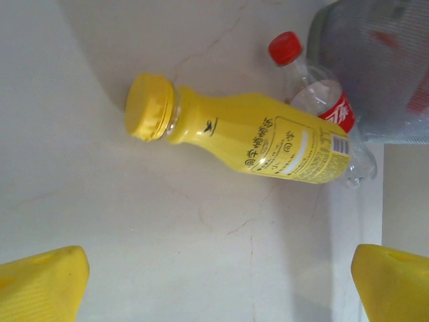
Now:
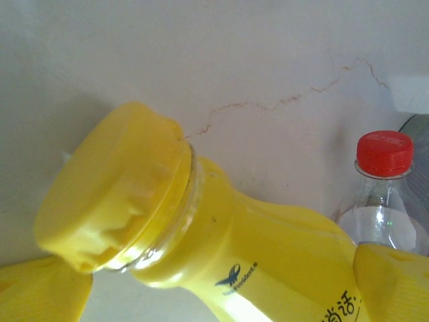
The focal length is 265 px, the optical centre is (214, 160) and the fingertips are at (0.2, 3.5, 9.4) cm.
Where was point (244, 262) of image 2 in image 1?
[211, 118]
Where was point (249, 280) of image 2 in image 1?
[217, 125]
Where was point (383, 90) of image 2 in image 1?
[277, 6]
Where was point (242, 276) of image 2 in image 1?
[214, 125]
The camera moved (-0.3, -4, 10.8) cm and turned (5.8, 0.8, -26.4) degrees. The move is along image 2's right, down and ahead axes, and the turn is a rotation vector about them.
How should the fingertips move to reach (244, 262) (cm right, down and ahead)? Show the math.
Same point in image 1: (211, 118)
Lens distortion: small
Without the rotation = (211, 118) rotated by (-5.8, -0.8, 26.4) degrees = (220, 146)
Disparity in y = 146 - 262 = -116 px
Pixels from centre = 146 - 160 = -14 px
Depth = (focal length * move down - pixels from centre * move ahead) / disparity = (265 * (-4) - (-14) * 10.8) / (-116) = (-1060 - (-151.2)) / (-116) = -908.8 / (-116) = 7.8 cm
Right of the camera = (x - centre x) * depth / focal length = (244 - 214) * 7.8 / 265 = 0.9 cm
Down from the camera = (y - centre y) * depth / focal length = (262 - 160) * 7.8 / 265 = 3.0 cm
Offset = (right, down, depth) - fingertips = (0.9, 3.0, 7.8) - (0.2, 3.5, 9.4) = (0.7, -0.5, -1.6) cm
Between the fingers? maybe
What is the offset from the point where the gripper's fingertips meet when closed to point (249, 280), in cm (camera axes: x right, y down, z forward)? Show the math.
Same point in image 1: (217, 125)
Lens distortion: small
Without the rotation = (217, 125) rotated by (-5.8, -0.8, 26.4) degrees = (222, 155)
Disparity in y = 155 - 280 = -125 px
Pixels from centre = 155 - 160 = -5 px
Depth = (focal length * move down - pixels from centre * move ahead) / disparity = (265 * (-4) - (-5) * 10.8) / (-125) = (-1060 - (-54)) / (-125) = -1006 / (-125) = 8.0 cm
Right of the camera = (x - centre x) * depth / focal length = (249 - 214) * 8.0 / 265 = 1.1 cm
Down from the camera = (y - centre y) * depth / focal length = (280 - 160) * 8.0 / 265 = 3.6 cm
Offset = (right, down, depth) - fingertips = (1.1, 3.6, 8.0) - (0.2, 3.5, 9.4) = (0.9, 0.1, -1.4) cm
Between the fingers? yes
